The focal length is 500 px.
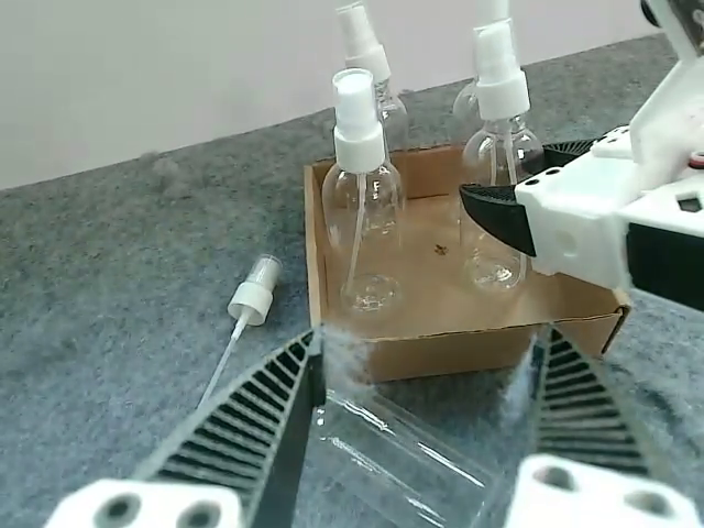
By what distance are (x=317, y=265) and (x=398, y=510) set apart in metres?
0.125

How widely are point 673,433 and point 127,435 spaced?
0.265 m

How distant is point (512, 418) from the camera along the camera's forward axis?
0.242 metres

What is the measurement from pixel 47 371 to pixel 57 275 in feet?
0.263

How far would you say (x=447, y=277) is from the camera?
308 millimetres

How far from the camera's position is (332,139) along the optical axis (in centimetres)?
42.7

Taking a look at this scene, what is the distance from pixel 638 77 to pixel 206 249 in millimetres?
411

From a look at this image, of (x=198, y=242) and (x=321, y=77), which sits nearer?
(x=198, y=242)

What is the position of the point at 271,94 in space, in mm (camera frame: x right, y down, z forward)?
(-70, -148, 434)

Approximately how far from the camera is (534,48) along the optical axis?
48.3cm

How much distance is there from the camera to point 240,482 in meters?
0.082

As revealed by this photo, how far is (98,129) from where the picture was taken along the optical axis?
409mm

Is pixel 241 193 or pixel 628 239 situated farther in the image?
pixel 241 193

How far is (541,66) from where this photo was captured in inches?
19.14

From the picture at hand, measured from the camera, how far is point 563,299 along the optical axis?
0.288m

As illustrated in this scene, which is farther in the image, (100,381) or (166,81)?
(166,81)

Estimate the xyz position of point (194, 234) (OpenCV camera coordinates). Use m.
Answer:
(-0.113, -0.021, 0.356)

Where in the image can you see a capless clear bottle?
[402,461]
